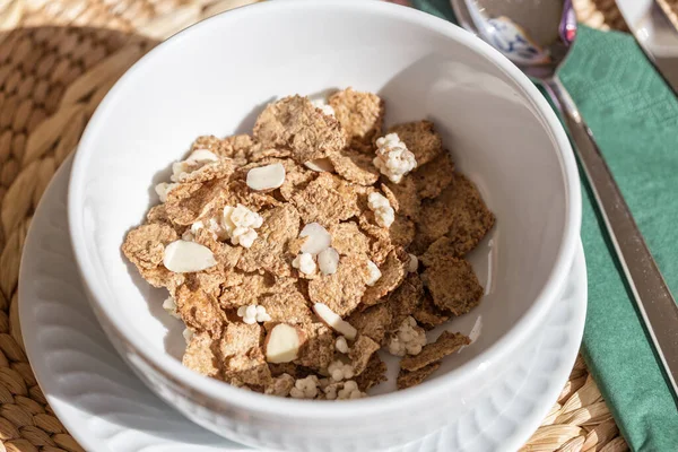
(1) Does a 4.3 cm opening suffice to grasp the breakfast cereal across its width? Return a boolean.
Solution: False
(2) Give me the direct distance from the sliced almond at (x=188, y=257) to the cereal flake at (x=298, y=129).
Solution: About 5.1 cm
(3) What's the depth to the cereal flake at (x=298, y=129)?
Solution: About 31.0 cm
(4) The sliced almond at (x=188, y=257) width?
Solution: About 0.8 cm
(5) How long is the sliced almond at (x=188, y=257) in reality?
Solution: About 1.4 cm
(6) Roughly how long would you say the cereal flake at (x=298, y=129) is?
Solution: About 2.6 cm
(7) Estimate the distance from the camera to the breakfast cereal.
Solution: About 29.3 cm
